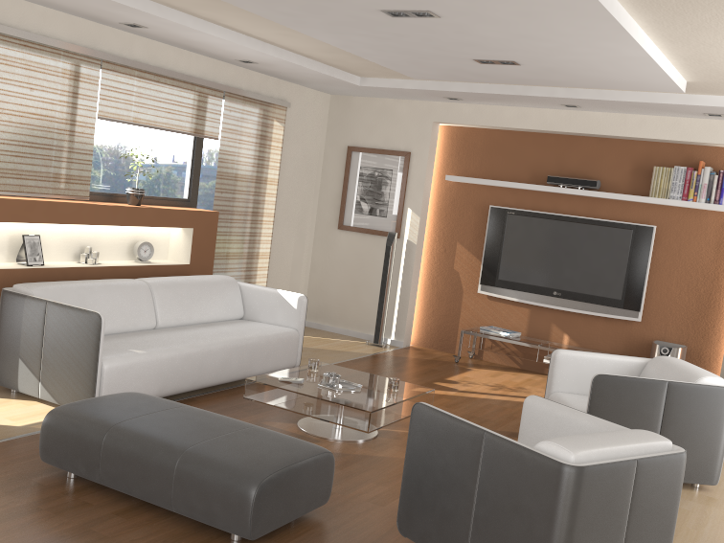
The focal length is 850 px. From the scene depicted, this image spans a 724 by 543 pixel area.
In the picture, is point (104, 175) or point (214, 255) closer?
point (104, 175)

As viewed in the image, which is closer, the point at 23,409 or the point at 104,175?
the point at 23,409

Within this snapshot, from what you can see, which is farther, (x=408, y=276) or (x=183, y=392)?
(x=408, y=276)

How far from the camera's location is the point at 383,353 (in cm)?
826

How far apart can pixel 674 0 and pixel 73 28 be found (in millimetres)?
4067

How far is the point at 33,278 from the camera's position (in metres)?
5.90

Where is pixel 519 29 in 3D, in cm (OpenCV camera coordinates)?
(85, -131, 461)

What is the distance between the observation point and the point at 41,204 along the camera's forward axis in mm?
5871

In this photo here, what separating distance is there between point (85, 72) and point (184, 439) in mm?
3420

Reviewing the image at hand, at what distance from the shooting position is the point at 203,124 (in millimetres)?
7345

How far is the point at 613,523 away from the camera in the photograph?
3.22 metres

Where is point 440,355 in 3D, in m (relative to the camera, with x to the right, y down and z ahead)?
(0.78, 0.85, 8.54)

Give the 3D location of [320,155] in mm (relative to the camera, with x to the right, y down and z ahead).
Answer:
(-446, -1238, 9093)

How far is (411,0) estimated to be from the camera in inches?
168

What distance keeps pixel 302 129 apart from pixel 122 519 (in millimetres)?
5644

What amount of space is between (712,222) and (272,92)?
13.8 feet

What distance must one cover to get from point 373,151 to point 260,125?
4.41ft

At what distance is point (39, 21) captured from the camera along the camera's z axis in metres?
5.76

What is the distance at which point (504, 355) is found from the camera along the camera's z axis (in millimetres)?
8482

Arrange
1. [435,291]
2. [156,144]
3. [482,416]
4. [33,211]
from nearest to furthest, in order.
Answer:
[33,211] < [482,416] < [156,144] < [435,291]

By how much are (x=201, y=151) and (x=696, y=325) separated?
4.72 meters

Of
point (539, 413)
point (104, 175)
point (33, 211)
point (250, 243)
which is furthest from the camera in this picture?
point (250, 243)

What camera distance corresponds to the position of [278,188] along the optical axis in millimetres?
8504
